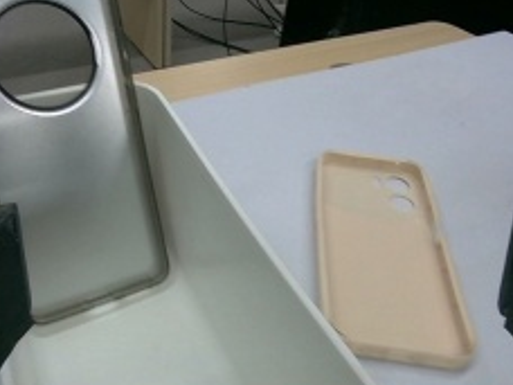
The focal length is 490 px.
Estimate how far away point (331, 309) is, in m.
0.278
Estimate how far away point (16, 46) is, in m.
1.930
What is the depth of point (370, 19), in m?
1.478
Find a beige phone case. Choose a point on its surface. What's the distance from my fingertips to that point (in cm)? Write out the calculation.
Where the fingertips would meet: at (266, 217), depth ~ 11.4 cm
Beige phone case: at (392, 300), depth ~ 28.7 cm
Ahead = object depth - fingertip depth = 28.7 - 11.4 = 17.3 cm
Right of the fingertips ~ 8.9 cm
Down from the fingertips ~ 6.0 cm
Distance = sqrt(ahead**2 + right**2 + down**2) = sqrt(17.3**2 + 8.9**2 + 6.0**2) = 20.4 cm
